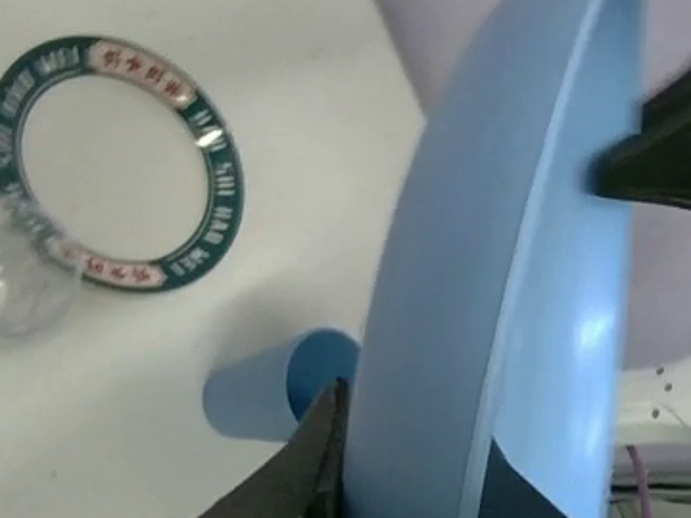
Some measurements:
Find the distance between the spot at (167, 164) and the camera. About 64.7 centimetres.
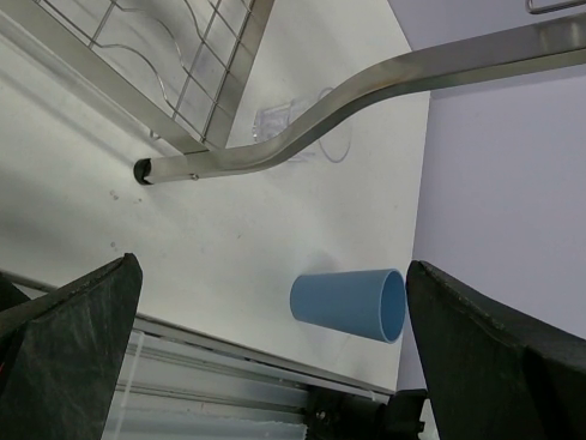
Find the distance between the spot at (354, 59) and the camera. About 76.9 centimetres.
